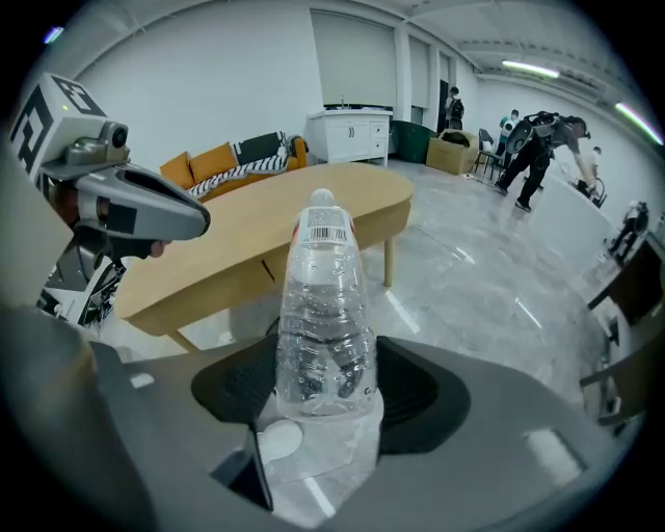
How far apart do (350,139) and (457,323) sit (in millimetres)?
2116

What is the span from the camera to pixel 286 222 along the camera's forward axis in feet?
1.024

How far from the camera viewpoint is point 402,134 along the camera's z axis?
6.365 feet

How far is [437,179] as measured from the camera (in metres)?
1.647

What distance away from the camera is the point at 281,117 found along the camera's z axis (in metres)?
1.515

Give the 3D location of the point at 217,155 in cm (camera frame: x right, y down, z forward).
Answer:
(-126.8, -120.2, 135.4)

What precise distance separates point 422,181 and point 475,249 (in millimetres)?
1215

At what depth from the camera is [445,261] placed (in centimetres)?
75.2

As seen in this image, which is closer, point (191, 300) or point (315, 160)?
point (191, 300)

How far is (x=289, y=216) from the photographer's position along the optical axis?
330mm

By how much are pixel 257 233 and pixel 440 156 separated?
2804 millimetres

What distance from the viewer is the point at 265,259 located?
287 mm

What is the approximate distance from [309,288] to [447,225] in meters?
1.256

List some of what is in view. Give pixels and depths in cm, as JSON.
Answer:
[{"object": "bottle", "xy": [320, 312], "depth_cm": 8.7}]

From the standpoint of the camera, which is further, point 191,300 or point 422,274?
point 422,274

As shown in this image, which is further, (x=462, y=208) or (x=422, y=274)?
(x=462, y=208)

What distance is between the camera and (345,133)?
1579 mm

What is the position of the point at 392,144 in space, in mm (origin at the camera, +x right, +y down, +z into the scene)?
(1102, -2050, 2290)
